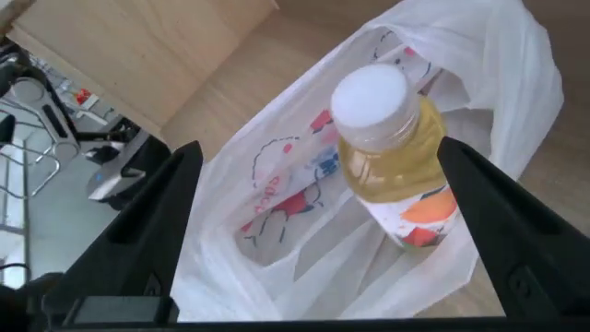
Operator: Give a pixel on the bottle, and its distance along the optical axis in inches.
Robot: (387, 138), 5.5 inches
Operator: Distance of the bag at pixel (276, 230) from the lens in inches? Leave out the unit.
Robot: 12.0
